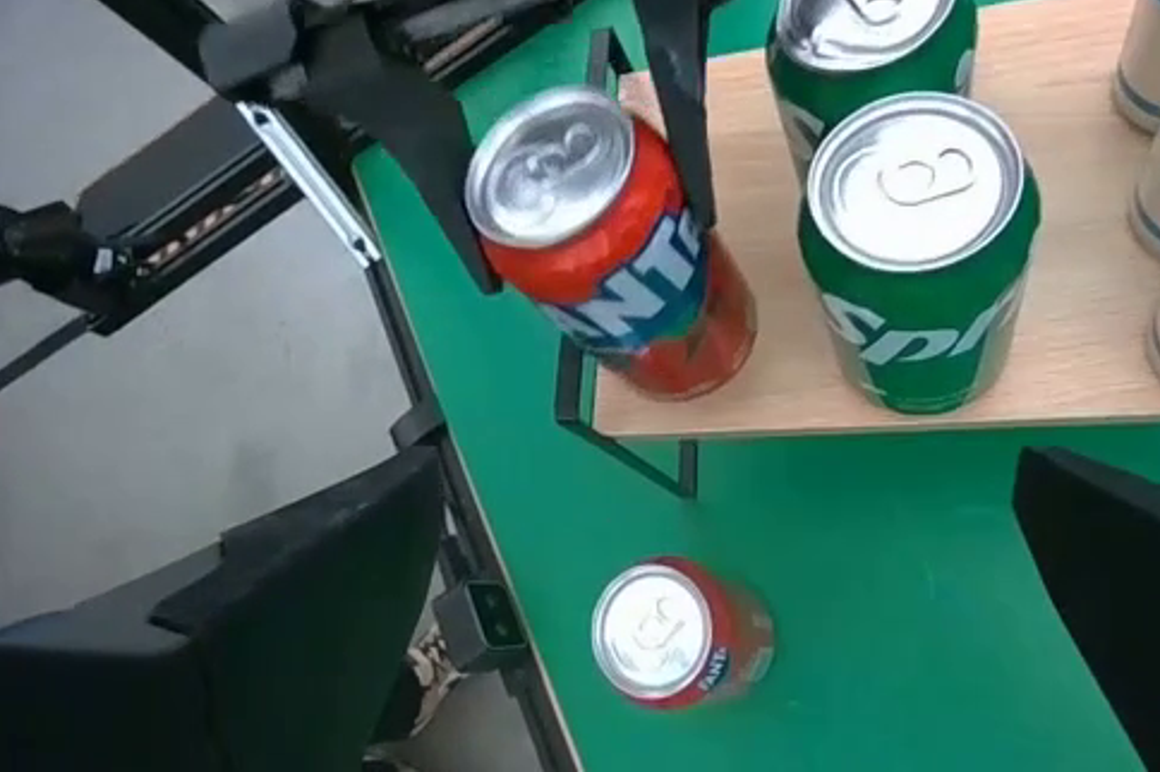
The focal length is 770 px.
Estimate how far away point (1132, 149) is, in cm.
31.3
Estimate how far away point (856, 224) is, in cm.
20.6
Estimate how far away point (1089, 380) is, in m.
0.29
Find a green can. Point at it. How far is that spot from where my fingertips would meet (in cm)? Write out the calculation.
Where the fingertips would meet: pixel (727, 476), depth ≈ 10.9 cm
Green can: pixel (919, 219), depth ≈ 20.1 cm
Ahead = object depth − fingertip depth = 20.1 − 10.9 = 9.2 cm
Right of the fingertips ≈ 5.9 cm
Down from the fingertips ≈ -5.1 cm
Total distance = √(ahead² + right² + down²) = √(9.2² + 5.9² + (-5.1)²) = 12.1 cm
